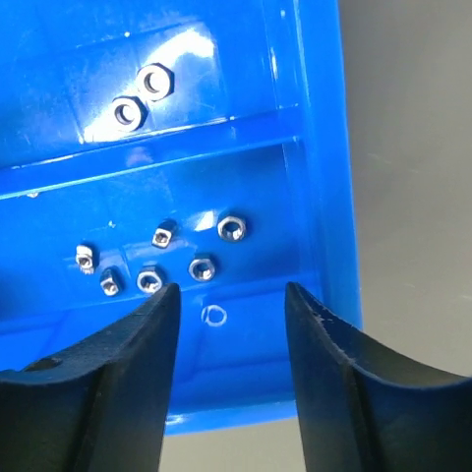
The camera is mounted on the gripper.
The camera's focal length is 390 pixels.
If x were measured leftward from the right edge, which of the hex nut at (129, 110) and the image centre would have the higher x, the centre or the object? the object
Splitting the image with a vertical line between the hex nut at (129, 110) and the tiny silver nut at (201, 267), is the tiny silver nut at (201, 267) in the right or left part? right
